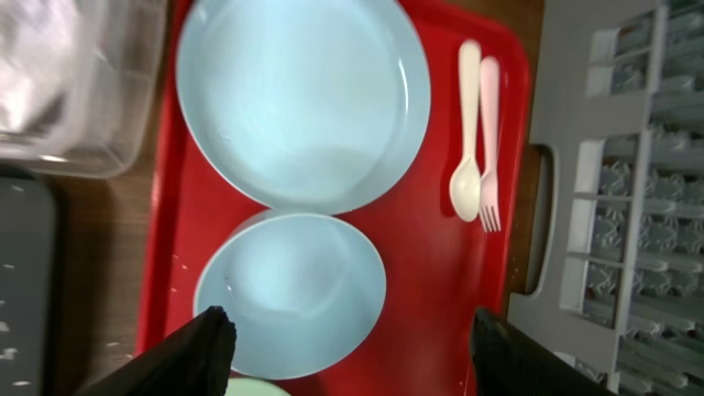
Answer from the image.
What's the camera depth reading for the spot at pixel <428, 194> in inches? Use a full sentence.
The spot at pixel <428, 194> lies at roughly 12.4 in from the camera.

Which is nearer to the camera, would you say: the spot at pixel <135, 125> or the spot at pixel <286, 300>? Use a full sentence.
The nearer to the camera, of the spot at pixel <135, 125> and the spot at pixel <286, 300>, is the spot at pixel <135, 125>.

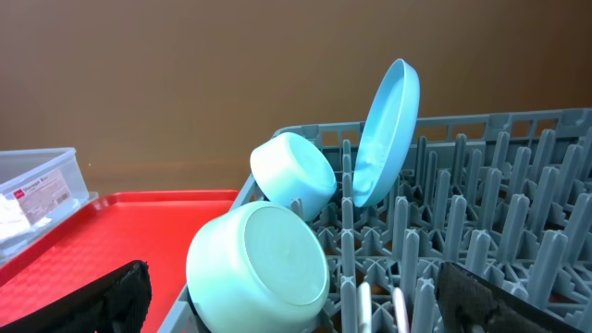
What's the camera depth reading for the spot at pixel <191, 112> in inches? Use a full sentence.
The spot at pixel <191, 112> lies at roughly 25.6 in from the camera.

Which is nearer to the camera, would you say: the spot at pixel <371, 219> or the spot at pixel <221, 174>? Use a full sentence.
The nearer to the camera, of the spot at pixel <371, 219> and the spot at pixel <221, 174>, is the spot at pixel <371, 219>.

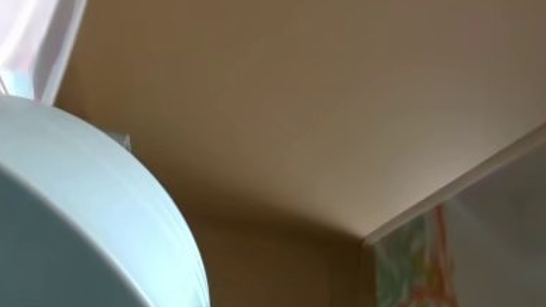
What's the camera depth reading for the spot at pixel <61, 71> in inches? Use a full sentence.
The spot at pixel <61, 71> lies at roughly 10.4 in from the camera.

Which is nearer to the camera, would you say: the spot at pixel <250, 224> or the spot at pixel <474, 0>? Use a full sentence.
The nearer to the camera, of the spot at pixel <250, 224> and the spot at pixel <474, 0>, is the spot at pixel <474, 0>.

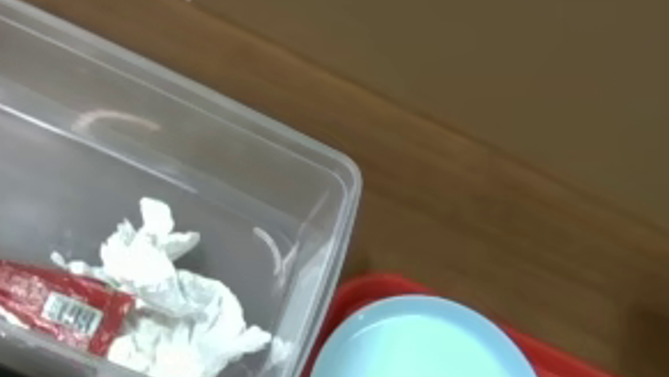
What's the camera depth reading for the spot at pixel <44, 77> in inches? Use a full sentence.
The spot at pixel <44, 77> lies at roughly 20.1 in from the camera.

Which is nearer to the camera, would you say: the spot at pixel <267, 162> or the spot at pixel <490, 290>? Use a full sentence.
The nearer to the camera, of the spot at pixel <267, 162> and the spot at pixel <490, 290>, is the spot at pixel <267, 162>.

